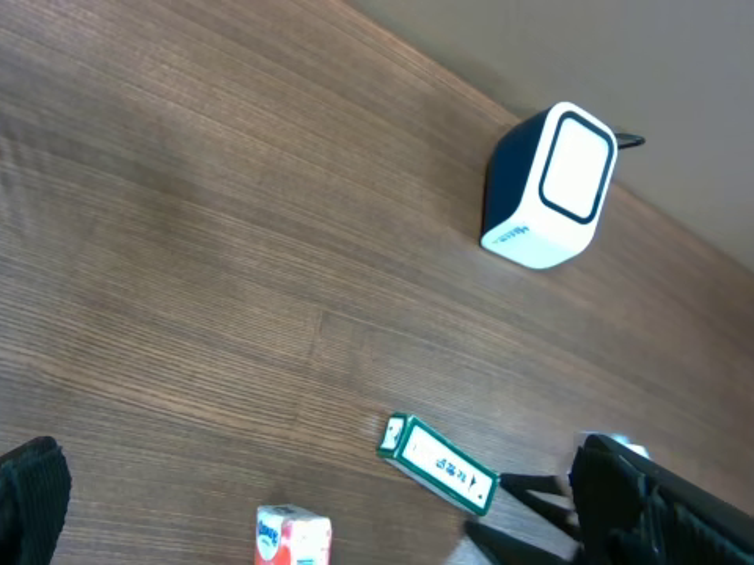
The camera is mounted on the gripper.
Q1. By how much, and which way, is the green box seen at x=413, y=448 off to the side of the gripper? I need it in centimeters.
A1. right 6.5 cm

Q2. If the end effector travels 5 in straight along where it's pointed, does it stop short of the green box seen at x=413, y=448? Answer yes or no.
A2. yes

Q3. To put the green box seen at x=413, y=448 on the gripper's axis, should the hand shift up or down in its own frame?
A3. down

